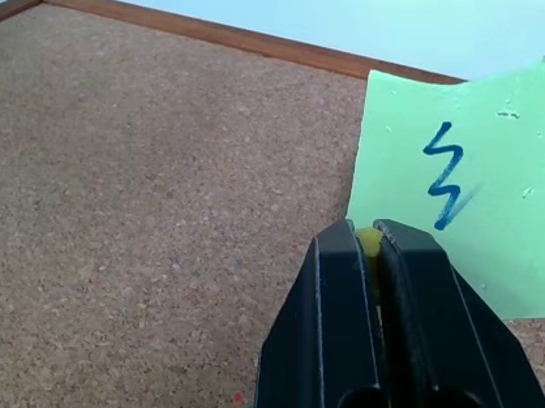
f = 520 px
Question: Which is further into the scene, the spot at pixel x=312, y=77 or the spot at pixel x=369, y=330?
(A) the spot at pixel x=369, y=330 (B) the spot at pixel x=312, y=77
Answer: (B) the spot at pixel x=312, y=77

Question: The spot at pixel x=164, y=68 — depth?
(A) 29.1 centimetres (B) 15.8 centimetres
Answer: (A) 29.1 centimetres

Question: Give me the direct distance from the spot at pixel x=387, y=175 to the spot at pixel x=164, y=68.
(A) 30.4 centimetres (B) 19.2 centimetres
Answer: (B) 19.2 centimetres

